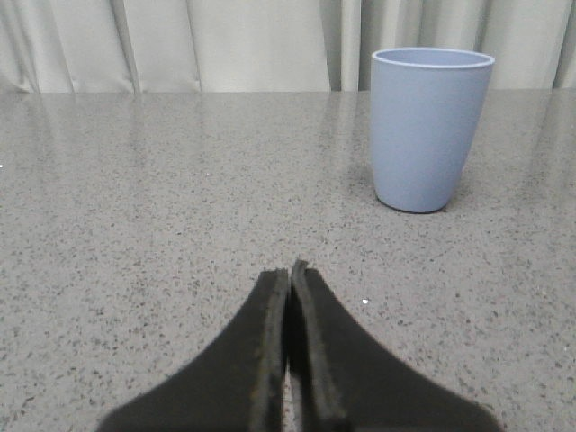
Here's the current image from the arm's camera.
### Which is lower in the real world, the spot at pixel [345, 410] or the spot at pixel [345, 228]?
The spot at pixel [345, 228]

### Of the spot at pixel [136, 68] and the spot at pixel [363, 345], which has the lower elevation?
The spot at pixel [136, 68]

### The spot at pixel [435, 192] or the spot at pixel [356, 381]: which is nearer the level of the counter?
The spot at pixel [435, 192]

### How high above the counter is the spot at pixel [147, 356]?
0 inches

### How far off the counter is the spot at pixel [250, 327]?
4 inches

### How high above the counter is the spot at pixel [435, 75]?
4 inches

